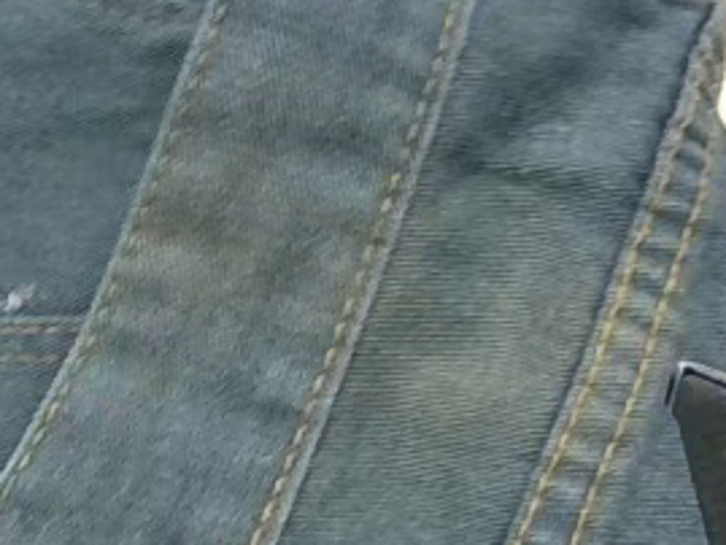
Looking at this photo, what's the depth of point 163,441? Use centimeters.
19.4 centimetres
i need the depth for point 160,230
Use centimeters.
21.7 centimetres
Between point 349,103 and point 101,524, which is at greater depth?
point 349,103
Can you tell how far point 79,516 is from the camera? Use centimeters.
18.3 centimetres
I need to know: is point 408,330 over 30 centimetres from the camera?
no
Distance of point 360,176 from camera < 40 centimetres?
yes
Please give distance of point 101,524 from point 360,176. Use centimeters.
8.9 centimetres
